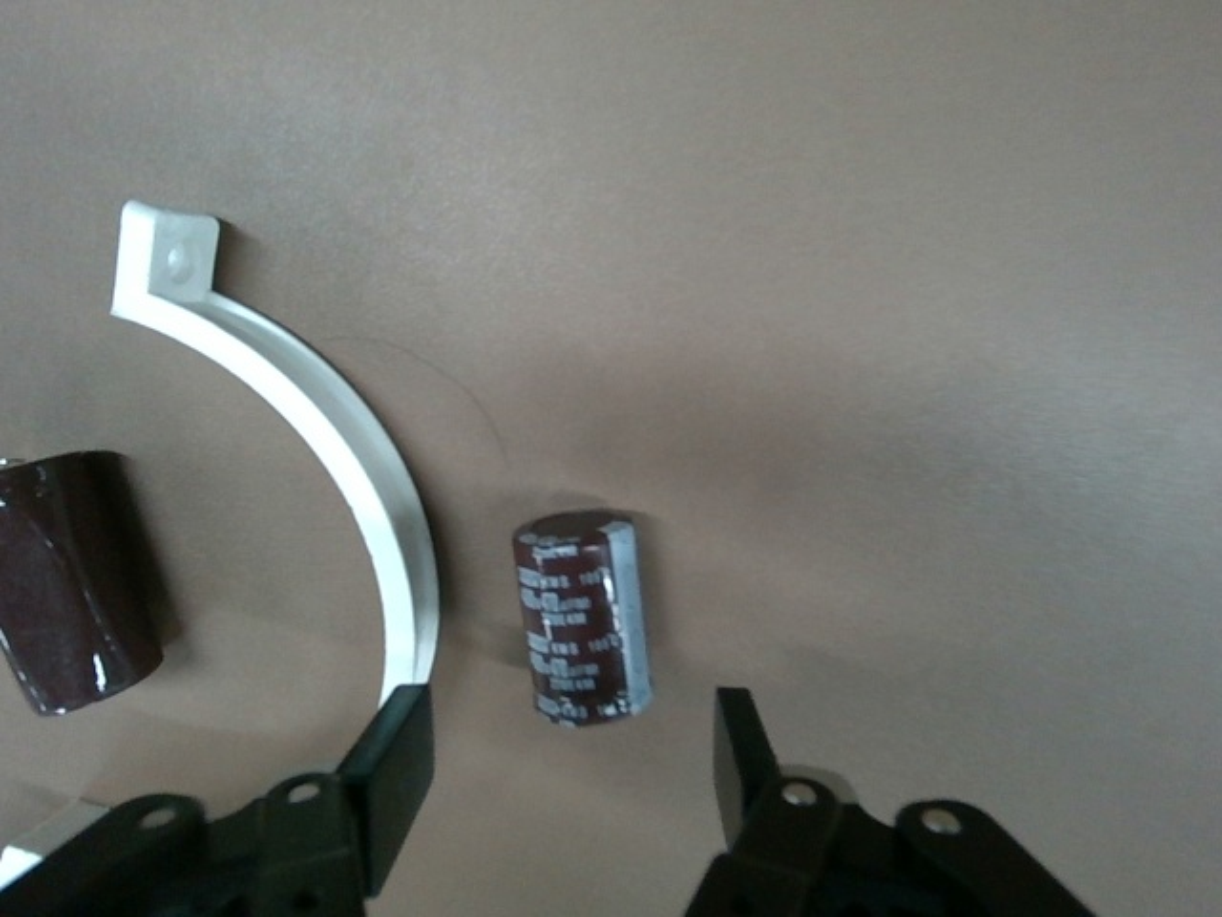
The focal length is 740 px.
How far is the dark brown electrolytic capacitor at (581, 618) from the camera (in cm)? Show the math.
Actual size ≈ 2.8 cm
Opposite edges: (524, 624), (642, 612)
Apparent size = √((642 − 524)² + (624 − 612)²) = 119 px
Depth = focal length × actual size ÷ apparent size = 740 × 2.8 ÷ 119 = 17.4 cm
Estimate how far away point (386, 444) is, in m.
0.187
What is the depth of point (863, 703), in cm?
20.0
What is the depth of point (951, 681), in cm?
19.8
